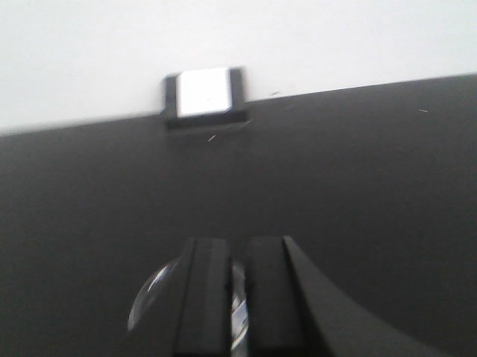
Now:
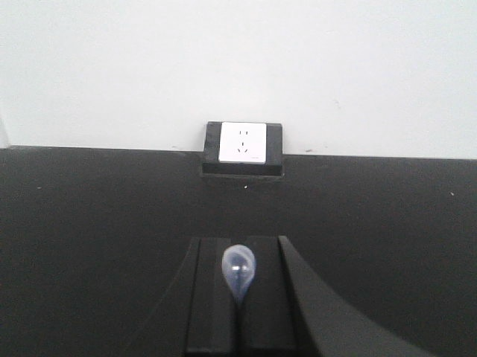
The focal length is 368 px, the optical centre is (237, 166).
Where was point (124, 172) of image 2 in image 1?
[81, 142]
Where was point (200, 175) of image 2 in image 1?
[163, 134]
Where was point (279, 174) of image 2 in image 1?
[244, 120]
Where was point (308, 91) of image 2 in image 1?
[263, 28]
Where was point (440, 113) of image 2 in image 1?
[402, 32]
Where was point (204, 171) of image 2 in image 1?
[167, 129]
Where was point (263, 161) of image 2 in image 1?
[226, 108]
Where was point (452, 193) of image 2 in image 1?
[422, 112]
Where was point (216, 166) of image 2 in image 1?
[178, 122]
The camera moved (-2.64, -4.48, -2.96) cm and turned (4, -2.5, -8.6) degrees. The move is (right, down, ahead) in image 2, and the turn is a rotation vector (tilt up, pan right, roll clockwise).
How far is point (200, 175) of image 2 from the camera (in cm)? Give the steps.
Match in image 1: (163, 134)
Lens distortion: small
Without the rotation = (163, 134) rotated by (-4, 2.5, 8.6) degrees = (183, 150)
Shift in y = 150 - 175 = -25 px
Pixels from centre = 150 - 166 = -16 px
Depth = (focal length * move down - pixels from centre * move ahead) / shift = (368 * (-4.48) - (-16) * (-2.96)) / (-25) = (-1648.64 - 47.36) / (-25) = -1696 / (-25) = 67.8 cm
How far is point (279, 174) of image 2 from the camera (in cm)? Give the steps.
Match in image 1: (244, 120)
Lens distortion: small
Without the rotation = (244, 120) rotated by (-4, 2.5, 8.6) degrees = (265, 149)
Shift in y = 149 - 174 = -25 px
Pixels from centre = 149 - 166 = -17 px
Depth = (focal length * move down - pixels from centre * move ahead) / shift = (368 * (-4.48) - (-17) * (-2.96)) / (-25) = (-1648.64 - 50.32) / (-25) = -1698.96 / (-25) = 68.0 cm
